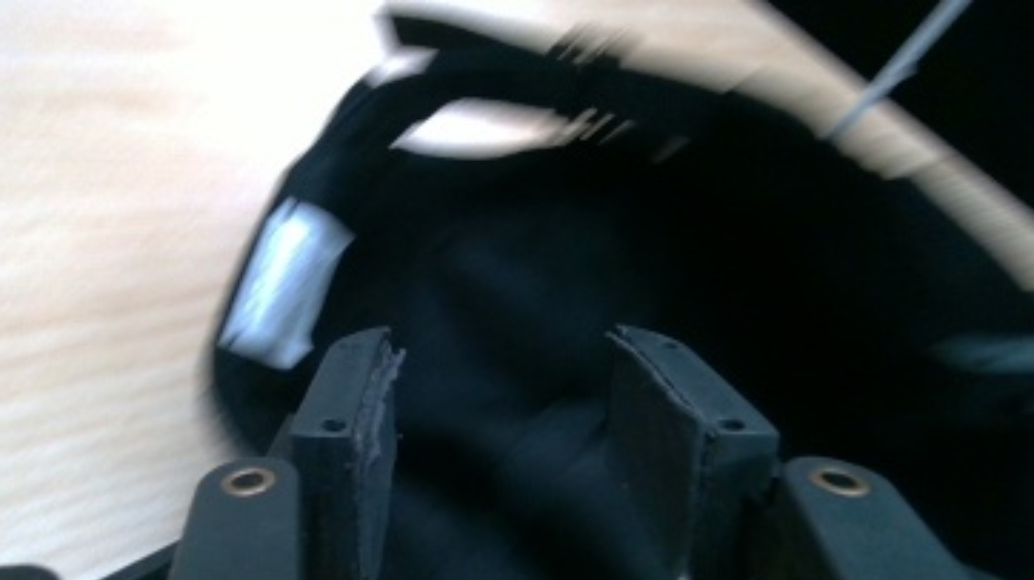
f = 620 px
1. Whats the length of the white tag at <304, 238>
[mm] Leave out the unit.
34
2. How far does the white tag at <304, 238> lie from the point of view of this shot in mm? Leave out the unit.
130
